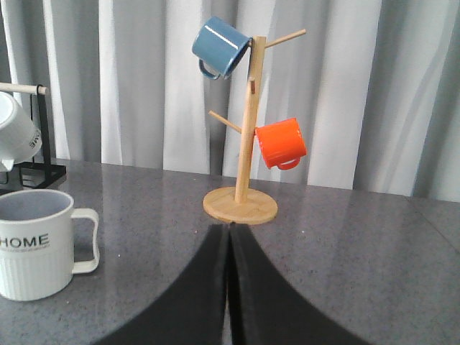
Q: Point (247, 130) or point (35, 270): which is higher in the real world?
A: point (247, 130)
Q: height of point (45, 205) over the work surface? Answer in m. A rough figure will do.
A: 0.08
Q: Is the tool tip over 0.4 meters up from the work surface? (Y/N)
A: N.
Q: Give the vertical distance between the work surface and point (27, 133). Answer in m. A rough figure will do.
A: 0.11
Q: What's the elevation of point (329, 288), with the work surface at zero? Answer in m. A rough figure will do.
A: 0.00
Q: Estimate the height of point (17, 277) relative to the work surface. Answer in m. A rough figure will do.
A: 0.03
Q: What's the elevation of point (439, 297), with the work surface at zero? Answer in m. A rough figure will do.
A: 0.00
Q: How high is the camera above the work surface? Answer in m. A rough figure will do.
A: 0.28
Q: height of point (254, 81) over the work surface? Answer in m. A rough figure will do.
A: 0.22
